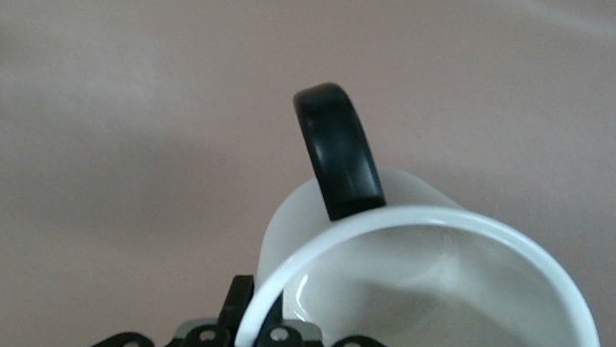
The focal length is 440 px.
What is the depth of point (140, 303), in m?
0.421
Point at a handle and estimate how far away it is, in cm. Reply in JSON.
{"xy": [339, 152], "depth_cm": 12.0}
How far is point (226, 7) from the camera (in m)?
0.414
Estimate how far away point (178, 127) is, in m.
0.417
